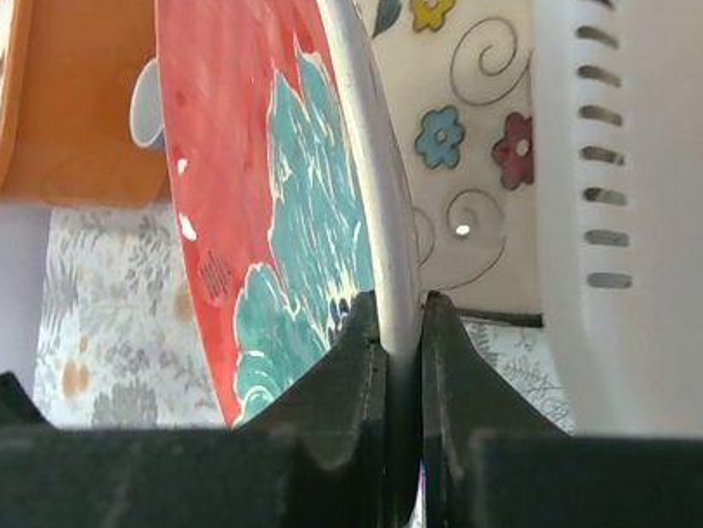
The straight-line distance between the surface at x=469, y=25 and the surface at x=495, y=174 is 3.4 inches.
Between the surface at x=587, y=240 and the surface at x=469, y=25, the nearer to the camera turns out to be the surface at x=587, y=240.
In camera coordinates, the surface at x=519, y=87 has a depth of 12.9 inches.
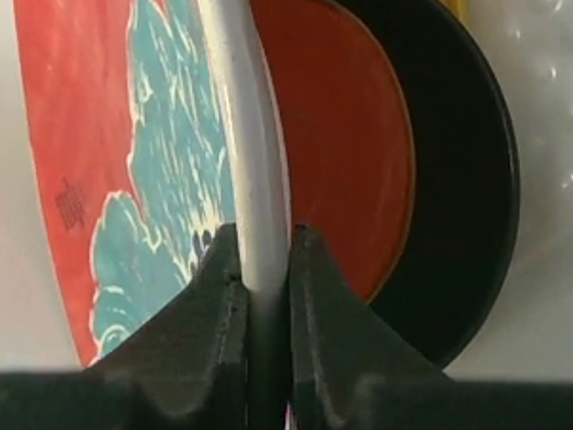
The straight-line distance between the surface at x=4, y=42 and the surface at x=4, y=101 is 1.4 inches.
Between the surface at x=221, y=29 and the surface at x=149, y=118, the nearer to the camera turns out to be the surface at x=221, y=29.
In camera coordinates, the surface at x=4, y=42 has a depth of 13.8 inches.
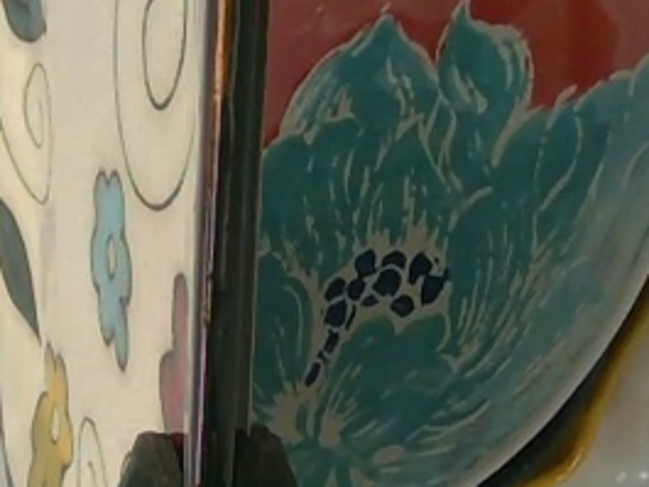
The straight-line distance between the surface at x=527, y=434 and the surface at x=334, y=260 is 3.2 inches.
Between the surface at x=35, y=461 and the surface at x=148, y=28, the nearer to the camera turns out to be the surface at x=148, y=28.
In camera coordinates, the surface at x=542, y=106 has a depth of 9.3 inches.
